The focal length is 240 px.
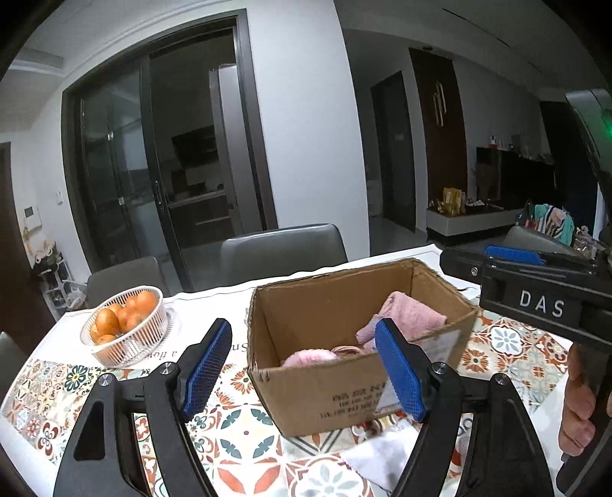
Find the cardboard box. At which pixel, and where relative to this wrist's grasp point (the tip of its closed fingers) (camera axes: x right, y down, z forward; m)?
(324, 390), offset (0.020, 0.086, 0.063)

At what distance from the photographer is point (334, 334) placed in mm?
347

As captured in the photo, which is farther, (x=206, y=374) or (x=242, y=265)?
(x=242, y=265)

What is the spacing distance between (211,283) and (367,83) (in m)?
3.586

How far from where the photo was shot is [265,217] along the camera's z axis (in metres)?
1.422

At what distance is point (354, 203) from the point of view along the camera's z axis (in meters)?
1.456

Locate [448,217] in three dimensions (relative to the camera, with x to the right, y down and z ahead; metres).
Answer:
(1.467, -0.434, 2.033)

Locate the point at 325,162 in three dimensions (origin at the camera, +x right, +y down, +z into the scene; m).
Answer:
(0.135, -0.588, 1.331)

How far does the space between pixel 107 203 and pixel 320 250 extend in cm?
167.9

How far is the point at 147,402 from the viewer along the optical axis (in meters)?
0.054

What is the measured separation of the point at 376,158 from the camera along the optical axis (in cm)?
333.7

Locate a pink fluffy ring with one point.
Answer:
(307, 356)

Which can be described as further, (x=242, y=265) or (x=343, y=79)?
(x=343, y=79)

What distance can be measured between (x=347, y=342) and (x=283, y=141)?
122.9cm

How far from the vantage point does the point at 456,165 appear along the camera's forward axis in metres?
2.191

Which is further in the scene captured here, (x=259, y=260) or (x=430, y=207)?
(x=430, y=207)

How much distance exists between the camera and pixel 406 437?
8.22 inches

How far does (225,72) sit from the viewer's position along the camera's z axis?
1165mm

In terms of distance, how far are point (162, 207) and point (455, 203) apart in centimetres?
265.2
